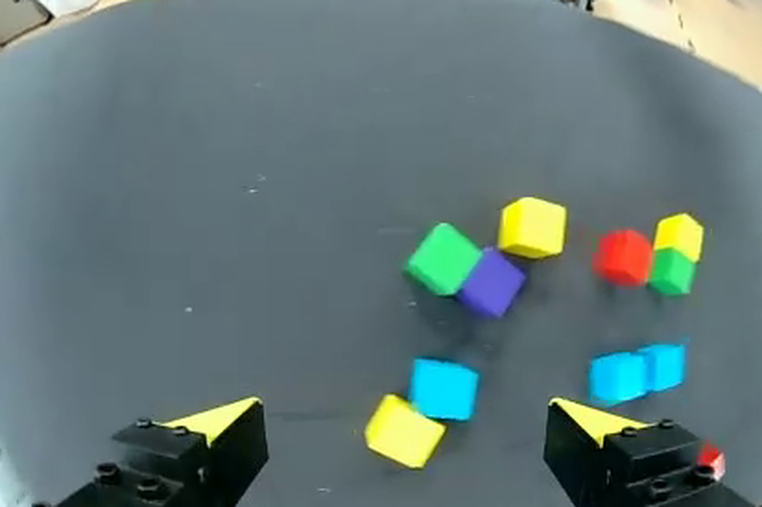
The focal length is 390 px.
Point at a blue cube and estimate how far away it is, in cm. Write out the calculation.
Pixel: (443, 388)
Edges: (409, 385), (477, 395)
Span in the image = √((477 − 409)² + (395 − 385)²) = 69 px
Physical span ≈ 3.9 cm
Depth = focal length × physical span ÷ span in the image = 390 × 3.9 ÷ 69 = 22.0 cm
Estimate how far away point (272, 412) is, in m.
0.22
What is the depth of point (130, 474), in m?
0.05
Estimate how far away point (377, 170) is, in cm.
24.7
